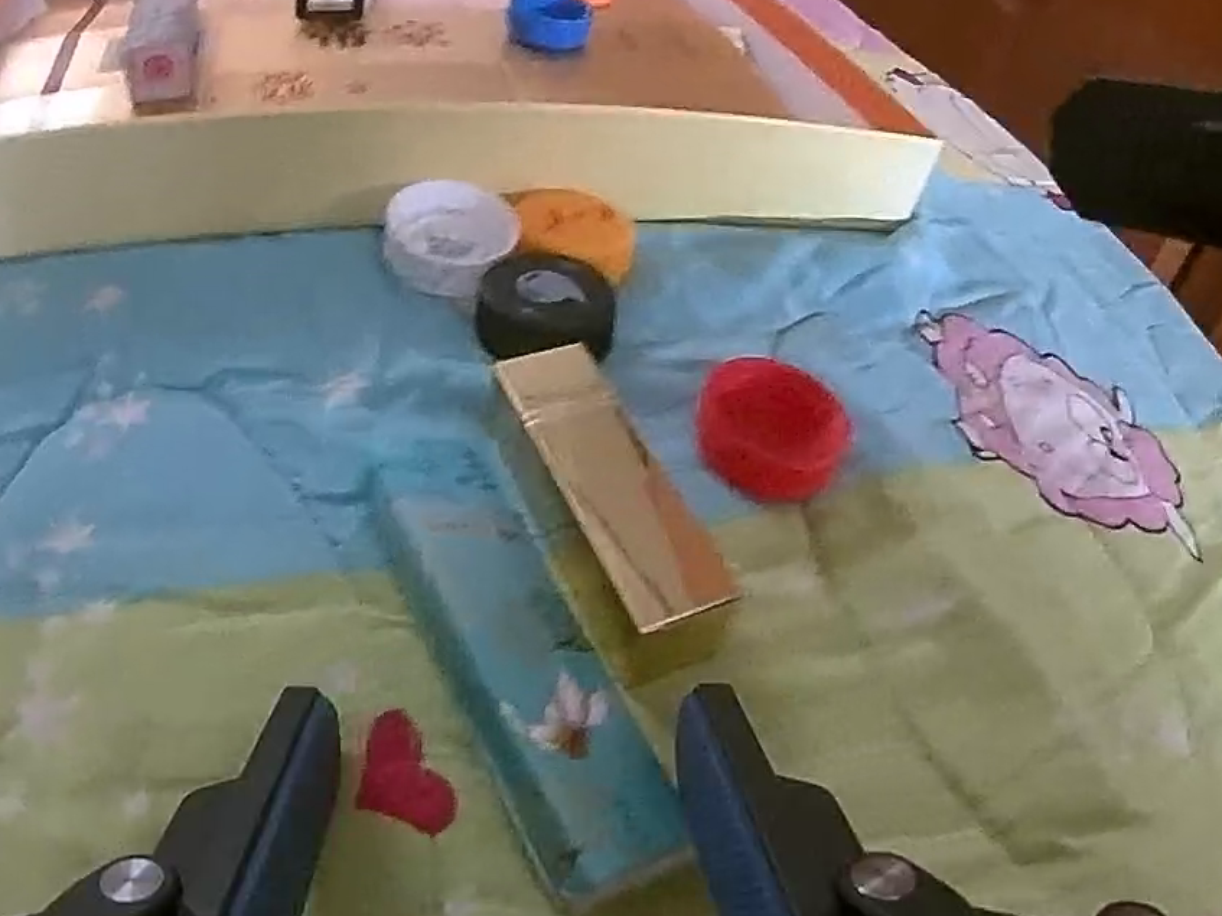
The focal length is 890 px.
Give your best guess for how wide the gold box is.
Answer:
2.2 centimeters.
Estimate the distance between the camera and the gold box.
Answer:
12.9 centimeters.
